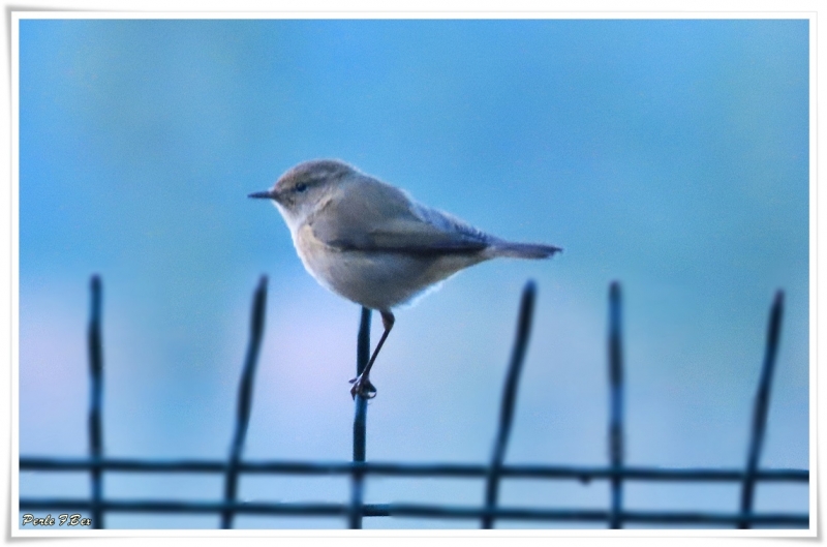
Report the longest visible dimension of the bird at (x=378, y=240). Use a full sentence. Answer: At full length, the bird at (x=378, y=240) measures close to 10.5 centimeters.
